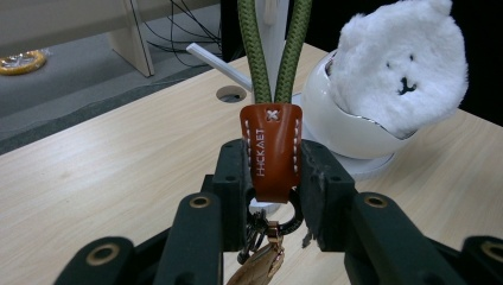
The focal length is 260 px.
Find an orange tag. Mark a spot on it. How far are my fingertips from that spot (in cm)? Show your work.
Where the fingertips would meet: at (273, 159), depth: about 11.4 cm
Orange tag: at (271, 121), depth: about 9.3 cm
Ahead = object depth - fingertip depth = 9.3 - 11.4 = -2.1 cm
Right of the fingertips: about -0.3 cm
Down from the fingertips: about -1.5 cm
Total distance = sqrt(ahead^2 + right^2 + down^2) = sqrt((-2.1)^2 + (-0.3)^2 + (-1.5)^2) = 2.6 cm
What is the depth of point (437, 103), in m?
0.253
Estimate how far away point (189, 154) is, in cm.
32.4
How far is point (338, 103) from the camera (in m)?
0.249
